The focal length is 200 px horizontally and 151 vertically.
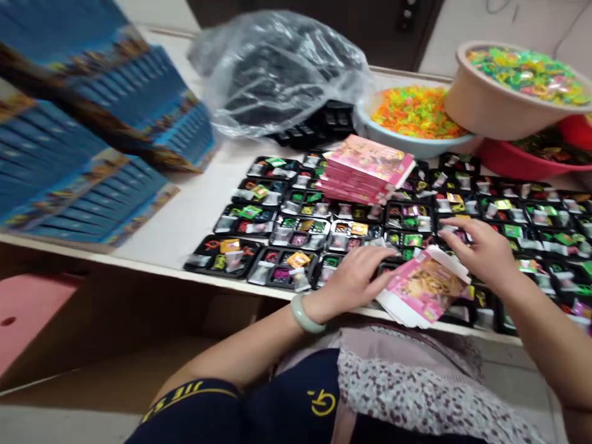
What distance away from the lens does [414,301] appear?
0.30 metres

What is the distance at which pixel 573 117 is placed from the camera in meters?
0.28

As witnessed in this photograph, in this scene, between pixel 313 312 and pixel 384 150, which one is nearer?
pixel 313 312

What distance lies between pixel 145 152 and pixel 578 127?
1002mm

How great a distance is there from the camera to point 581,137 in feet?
0.93

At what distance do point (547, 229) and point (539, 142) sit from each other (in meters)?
0.31

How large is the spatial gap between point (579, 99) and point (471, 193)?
0.31m

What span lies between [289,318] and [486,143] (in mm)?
712

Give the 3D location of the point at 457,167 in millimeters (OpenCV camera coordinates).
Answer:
(448, -207, 443)

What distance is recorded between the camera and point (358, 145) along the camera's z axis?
337 mm

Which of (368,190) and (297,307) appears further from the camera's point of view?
(368,190)

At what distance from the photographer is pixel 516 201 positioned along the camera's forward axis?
361mm

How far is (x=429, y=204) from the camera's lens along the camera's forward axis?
1.352ft

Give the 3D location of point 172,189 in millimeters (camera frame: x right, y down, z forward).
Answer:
(-262, -100, 551)

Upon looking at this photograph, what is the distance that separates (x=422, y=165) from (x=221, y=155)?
55.6 centimetres

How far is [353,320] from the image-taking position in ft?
1.12

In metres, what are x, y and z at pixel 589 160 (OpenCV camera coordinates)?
(0.718, -0.206, 0.291)

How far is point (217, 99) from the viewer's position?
538mm

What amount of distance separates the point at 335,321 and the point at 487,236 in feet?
1.02

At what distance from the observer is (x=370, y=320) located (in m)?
0.34
